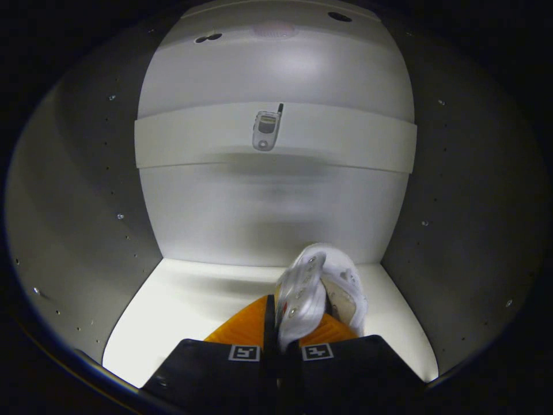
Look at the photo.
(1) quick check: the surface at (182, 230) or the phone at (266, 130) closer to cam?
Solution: phone at (266, 130)
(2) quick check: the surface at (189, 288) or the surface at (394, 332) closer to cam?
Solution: surface at (394, 332)
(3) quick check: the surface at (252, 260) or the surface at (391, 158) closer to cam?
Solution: surface at (391, 158)
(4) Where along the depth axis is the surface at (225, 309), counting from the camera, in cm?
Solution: 15.7
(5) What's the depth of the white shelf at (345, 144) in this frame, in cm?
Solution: 16.6
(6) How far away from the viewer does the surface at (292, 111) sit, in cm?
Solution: 15.6
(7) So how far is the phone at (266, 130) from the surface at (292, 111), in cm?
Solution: 3.3
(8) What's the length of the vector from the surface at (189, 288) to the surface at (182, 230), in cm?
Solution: 8.4
